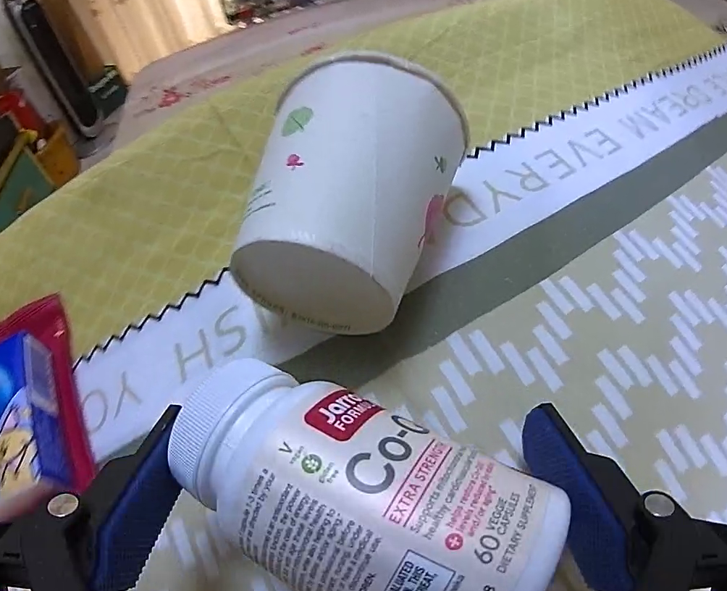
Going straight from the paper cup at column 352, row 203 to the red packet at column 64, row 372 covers 13.2 cm.
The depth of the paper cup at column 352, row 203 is 10.7 cm.
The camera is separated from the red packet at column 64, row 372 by 14.5 cm.
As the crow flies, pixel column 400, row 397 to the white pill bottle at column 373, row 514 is 5.5 cm.
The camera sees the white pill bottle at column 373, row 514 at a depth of 7.3 cm.
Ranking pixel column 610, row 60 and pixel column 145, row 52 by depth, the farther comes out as pixel column 145, row 52.
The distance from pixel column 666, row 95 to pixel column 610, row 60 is 4.1 cm.
